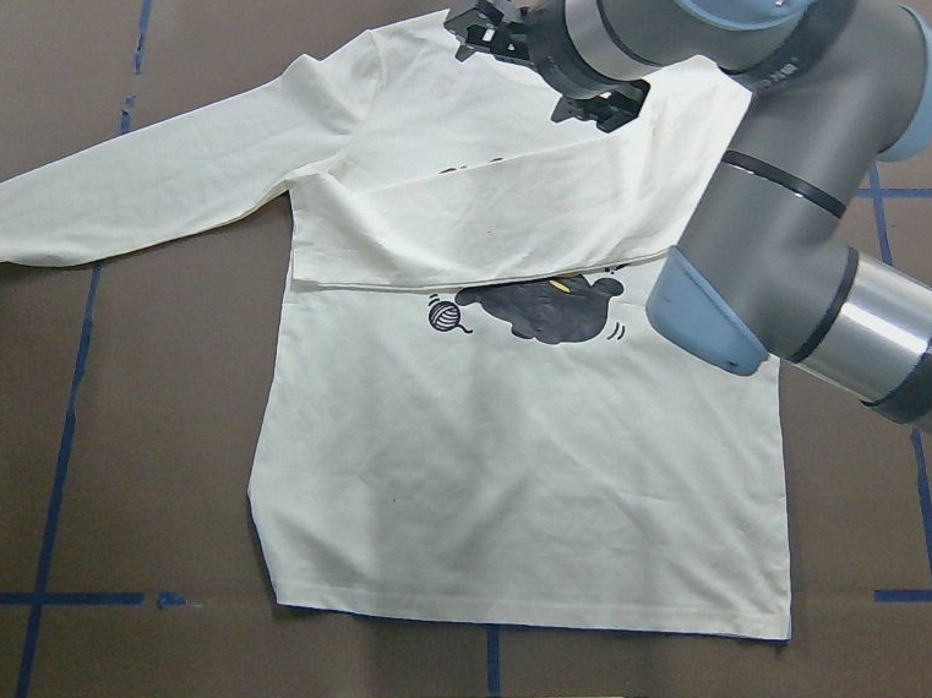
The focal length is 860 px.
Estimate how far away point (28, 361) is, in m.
0.828
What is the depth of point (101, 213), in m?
0.885
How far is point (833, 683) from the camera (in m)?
0.737
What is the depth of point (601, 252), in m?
0.863
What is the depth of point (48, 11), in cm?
97.6
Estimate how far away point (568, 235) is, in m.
0.884
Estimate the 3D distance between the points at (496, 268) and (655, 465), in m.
0.247
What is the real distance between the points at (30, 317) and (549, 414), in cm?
52.1
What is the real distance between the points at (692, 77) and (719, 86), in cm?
3.2
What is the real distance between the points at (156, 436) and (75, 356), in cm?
11.9
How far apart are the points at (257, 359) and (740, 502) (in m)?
0.475
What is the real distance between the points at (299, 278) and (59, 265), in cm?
24.1
